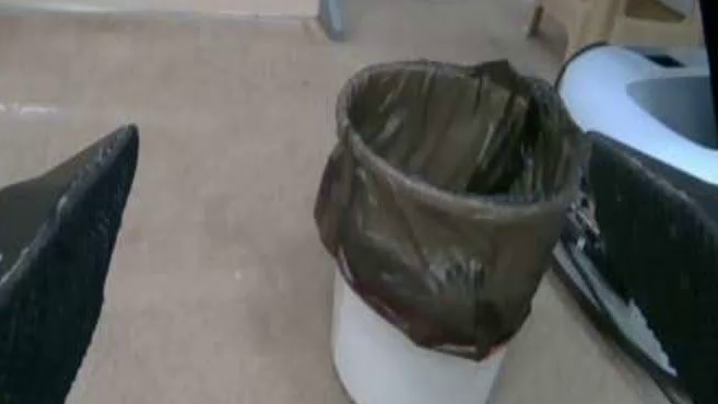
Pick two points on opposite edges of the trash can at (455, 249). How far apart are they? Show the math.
True size ~ 22.7 cm
Endpoints: (316, 219), (544, 269)
Apparent size = sqrt((544 - 316)**2 + (269 - 219)**2) = 233 px
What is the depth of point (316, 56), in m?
1.337
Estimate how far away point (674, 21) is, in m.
1.397
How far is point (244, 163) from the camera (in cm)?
94.3
